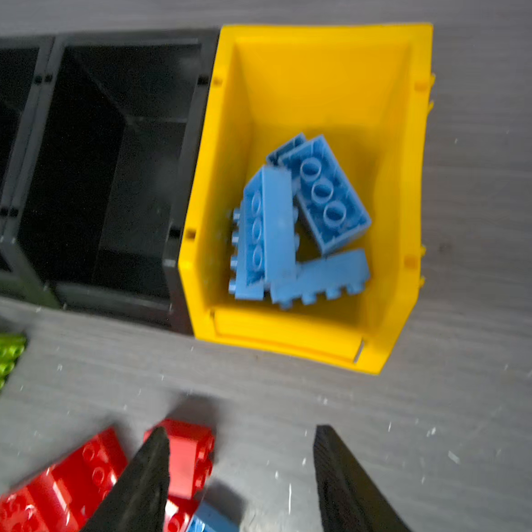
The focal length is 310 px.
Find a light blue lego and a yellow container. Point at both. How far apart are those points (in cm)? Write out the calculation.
Light blue lego: at (328, 274), depth: about 19.7 cm
Yellow container: at (337, 81), depth: about 20.1 cm
Offset in the image plane: about 11.8 cm
Depth offset = 20.1 - 19.7 = 0.4 cm
Total distance = sqrt(offset in the image plane^2 + depth offset^2) = sqrt(11.8^2 + 0.4^2) = 11.8 cm
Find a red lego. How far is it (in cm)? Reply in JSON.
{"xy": [192, 439], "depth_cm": 20.3}
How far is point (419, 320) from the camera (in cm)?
21.4
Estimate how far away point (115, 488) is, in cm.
6.9
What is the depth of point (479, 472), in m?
0.191
